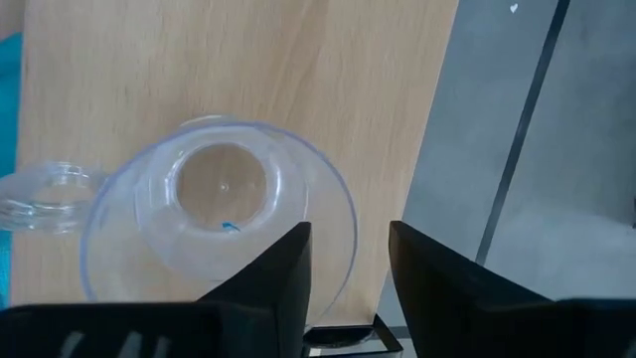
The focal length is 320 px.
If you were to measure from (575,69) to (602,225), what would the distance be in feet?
2.92

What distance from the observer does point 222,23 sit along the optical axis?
0.471 feet

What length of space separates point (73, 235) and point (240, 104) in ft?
0.32

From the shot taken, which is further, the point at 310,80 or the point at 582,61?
the point at 582,61

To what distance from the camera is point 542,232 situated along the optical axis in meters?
1.55

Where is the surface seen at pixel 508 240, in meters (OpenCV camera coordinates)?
(0.843, 0.281, 1.481)

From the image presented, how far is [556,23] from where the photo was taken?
131.0cm

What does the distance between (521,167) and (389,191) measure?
57.36 inches

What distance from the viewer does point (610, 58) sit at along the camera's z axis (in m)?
1.42

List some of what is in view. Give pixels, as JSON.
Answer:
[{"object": "small clear glass cup", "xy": [220, 210]}]

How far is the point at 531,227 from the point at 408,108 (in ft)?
5.38

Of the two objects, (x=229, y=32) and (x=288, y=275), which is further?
(x=229, y=32)

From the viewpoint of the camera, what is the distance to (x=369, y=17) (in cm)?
16.5

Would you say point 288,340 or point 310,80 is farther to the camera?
point 310,80

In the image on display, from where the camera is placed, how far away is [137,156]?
145mm

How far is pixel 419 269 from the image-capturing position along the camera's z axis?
0.08 m

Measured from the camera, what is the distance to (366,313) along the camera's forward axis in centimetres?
21.6

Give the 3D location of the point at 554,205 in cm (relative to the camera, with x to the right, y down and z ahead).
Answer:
(109.4, 12.5, 153.4)
